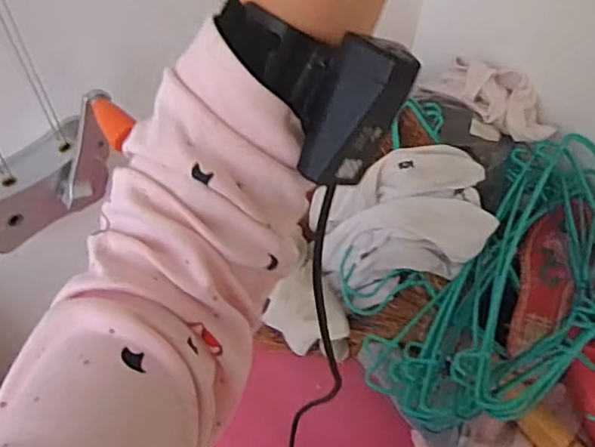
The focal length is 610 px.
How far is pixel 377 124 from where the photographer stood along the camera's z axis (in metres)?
0.271

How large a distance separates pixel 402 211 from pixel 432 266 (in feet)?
0.244

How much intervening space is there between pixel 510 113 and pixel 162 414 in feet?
2.239

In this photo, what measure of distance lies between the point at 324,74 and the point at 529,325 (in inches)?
23.18

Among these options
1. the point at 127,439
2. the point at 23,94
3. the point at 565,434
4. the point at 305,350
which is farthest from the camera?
the point at 305,350

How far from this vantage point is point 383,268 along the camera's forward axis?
0.740 m

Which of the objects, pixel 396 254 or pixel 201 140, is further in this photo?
pixel 396 254

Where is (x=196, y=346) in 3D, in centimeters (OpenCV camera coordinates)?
(-4.8, 5.8, 28.9)

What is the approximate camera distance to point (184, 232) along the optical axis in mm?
295

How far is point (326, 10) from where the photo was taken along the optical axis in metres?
0.275

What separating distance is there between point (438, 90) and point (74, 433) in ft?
2.390

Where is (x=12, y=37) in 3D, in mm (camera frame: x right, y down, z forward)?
(-235, -153, 500)

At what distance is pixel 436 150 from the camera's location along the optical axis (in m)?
0.760

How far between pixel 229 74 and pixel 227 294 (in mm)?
109

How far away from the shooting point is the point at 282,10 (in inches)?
10.86

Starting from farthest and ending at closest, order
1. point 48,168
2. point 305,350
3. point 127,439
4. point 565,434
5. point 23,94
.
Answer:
point 305,350 > point 565,434 > point 48,168 > point 23,94 > point 127,439

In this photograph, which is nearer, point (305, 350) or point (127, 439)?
point (127, 439)

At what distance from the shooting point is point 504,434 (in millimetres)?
708

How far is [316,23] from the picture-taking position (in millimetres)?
277

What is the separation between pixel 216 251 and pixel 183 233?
0.019m

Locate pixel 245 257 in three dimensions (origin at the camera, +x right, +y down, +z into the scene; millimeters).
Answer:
(-26, 17, 309)

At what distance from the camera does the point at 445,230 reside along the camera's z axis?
73.2cm

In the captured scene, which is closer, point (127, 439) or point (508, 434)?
point (127, 439)
